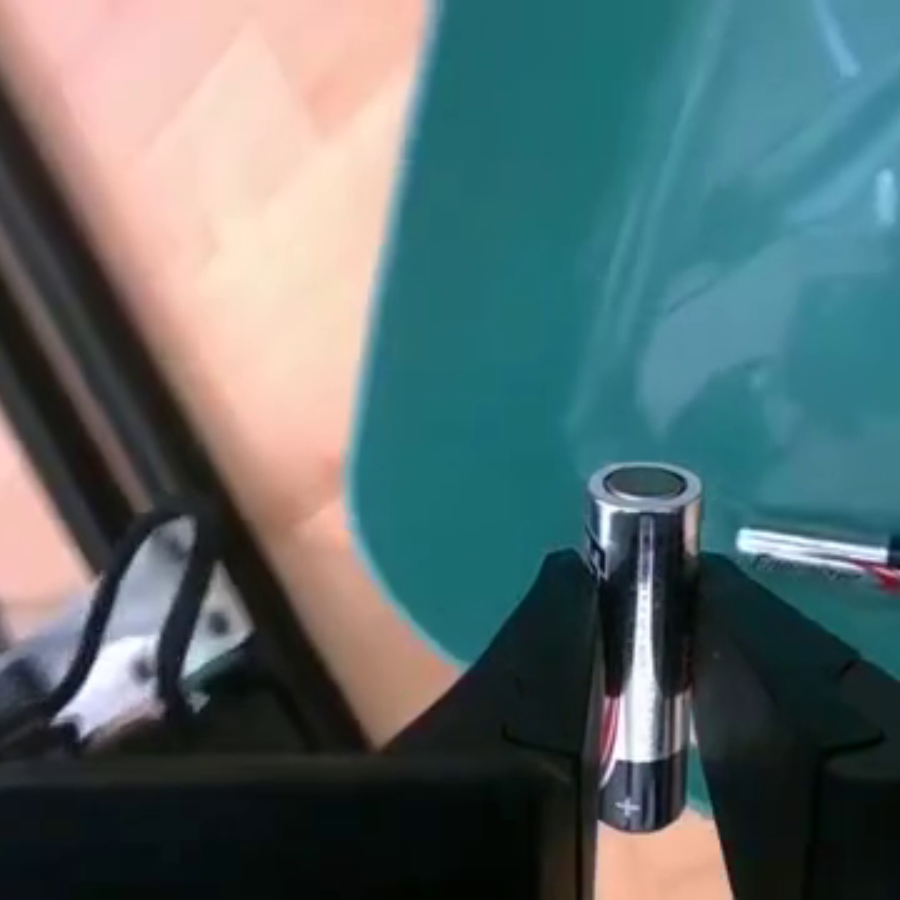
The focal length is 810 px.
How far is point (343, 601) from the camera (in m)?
0.295
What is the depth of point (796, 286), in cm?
19.6
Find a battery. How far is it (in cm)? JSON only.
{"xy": [646, 496], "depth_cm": 9.3}
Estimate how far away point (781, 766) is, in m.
0.067
